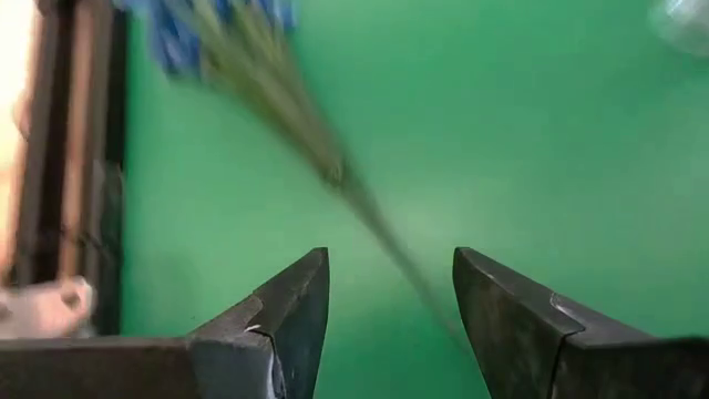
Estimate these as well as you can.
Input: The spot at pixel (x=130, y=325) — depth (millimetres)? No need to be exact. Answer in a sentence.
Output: The spot at pixel (x=130, y=325) lies at roughly 213 mm from the camera.
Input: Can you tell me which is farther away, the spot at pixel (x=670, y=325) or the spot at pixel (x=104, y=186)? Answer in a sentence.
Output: In this photo, of the spot at pixel (x=670, y=325) and the spot at pixel (x=104, y=186), the more distant one is the spot at pixel (x=104, y=186).
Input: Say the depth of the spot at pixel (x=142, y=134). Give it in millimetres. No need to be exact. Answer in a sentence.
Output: The spot at pixel (x=142, y=134) has a depth from the camera of 247 mm.
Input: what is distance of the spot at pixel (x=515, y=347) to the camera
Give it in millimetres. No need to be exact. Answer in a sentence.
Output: The depth of the spot at pixel (x=515, y=347) is 71 mm.
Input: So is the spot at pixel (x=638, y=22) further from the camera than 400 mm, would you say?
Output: no
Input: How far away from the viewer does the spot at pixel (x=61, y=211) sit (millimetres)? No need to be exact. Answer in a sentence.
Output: The spot at pixel (x=61, y=211) is at a depth of 229 mm.
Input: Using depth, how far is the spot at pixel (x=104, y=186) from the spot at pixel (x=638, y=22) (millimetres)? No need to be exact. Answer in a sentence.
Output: The actual distance between the spot at pixel (x=104, y=186) and the spot at pixel (x=638, y=22) is close to 329 mm.
